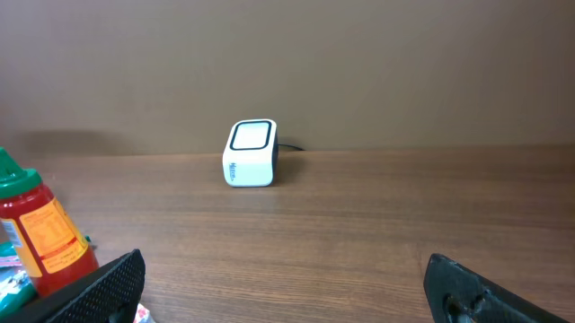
Looking down the gripper's axis, the fingertips are behind the white barcode scanner by 397mm.
Compared with the fingertips, the bottle sits off to the side by 242mm to the left.
The side offset from the fingertips to the white barcode scanner works out to 63mm to the left.
The forward offset of the bottle from the gripper's fingertips along the tool axis is 161mm.
